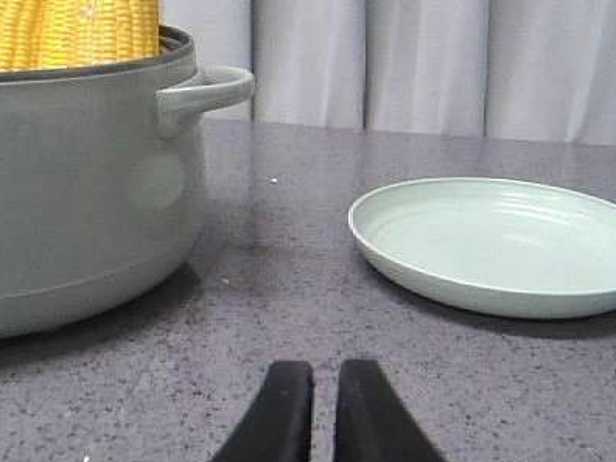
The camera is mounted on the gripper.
Give me the fingertip distance to the cream plate. Measure in millimetres. Reply in plain English.
397 mm.
The distance from the gripper fingertips to the pot is what in millimetres? Reply in plain English.
256 mm away.
